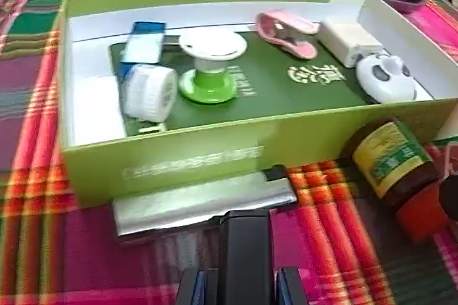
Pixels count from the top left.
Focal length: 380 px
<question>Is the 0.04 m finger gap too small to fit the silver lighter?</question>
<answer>nope</answer>
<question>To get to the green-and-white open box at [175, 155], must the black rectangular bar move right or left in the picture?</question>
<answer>left</answer>
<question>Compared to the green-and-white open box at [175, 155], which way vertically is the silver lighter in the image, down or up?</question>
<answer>down</answer>
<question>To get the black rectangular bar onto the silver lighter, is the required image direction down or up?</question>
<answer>up</answer>
